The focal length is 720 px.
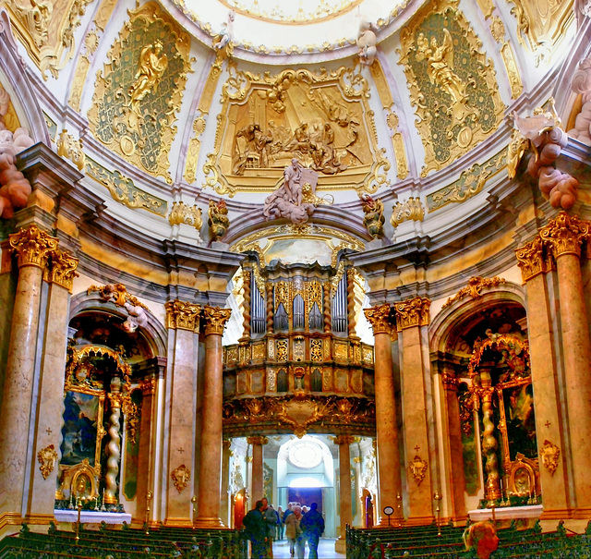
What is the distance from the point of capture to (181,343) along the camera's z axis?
56.8 feet

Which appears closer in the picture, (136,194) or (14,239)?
(14,239)

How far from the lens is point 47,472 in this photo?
42.3 feet

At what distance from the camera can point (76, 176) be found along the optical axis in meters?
14.3

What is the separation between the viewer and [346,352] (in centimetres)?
1950

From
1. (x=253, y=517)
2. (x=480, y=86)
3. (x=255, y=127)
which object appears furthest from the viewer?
(x=255, y=127)

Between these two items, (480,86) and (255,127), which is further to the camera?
(255,127)

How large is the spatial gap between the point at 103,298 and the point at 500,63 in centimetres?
1041

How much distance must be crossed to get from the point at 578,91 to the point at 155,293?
10.3 metres

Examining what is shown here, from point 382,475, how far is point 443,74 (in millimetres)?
9907

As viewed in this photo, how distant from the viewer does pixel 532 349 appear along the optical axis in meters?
13.7

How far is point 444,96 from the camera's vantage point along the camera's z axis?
60.1ft

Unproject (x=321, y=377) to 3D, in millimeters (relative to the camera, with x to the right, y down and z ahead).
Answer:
(692, 2572, 18984)

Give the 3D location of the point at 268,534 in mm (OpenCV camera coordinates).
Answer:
(-511, 4784, 13562)

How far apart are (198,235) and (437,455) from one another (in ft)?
26.3

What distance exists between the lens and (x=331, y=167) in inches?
795

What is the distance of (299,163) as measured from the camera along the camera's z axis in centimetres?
2016

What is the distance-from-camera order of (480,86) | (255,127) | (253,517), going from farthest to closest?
1. (255,127)
2. (480,86)
3. (253,517)

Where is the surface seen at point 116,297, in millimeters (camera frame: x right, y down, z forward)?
(-3976, 411, 16078)

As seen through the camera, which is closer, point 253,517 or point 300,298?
point 253,517

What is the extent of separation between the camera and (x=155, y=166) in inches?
743

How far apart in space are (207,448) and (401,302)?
578 centimetres

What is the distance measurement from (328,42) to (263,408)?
32.7ft
